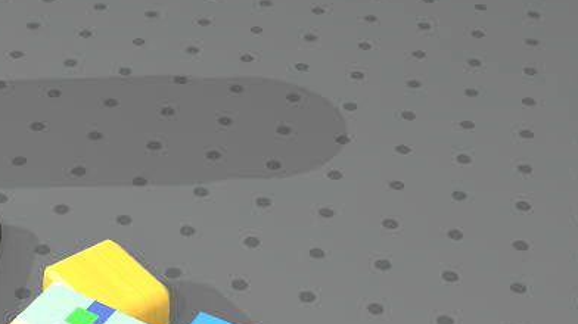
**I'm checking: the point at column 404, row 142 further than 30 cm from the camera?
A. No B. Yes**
B

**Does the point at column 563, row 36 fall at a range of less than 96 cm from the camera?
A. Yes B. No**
A

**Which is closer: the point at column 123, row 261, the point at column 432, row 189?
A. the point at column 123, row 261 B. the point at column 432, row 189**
A

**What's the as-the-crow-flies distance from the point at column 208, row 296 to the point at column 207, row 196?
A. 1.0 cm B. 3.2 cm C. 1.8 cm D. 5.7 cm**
D

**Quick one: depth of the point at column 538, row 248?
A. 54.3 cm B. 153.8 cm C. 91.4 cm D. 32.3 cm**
A

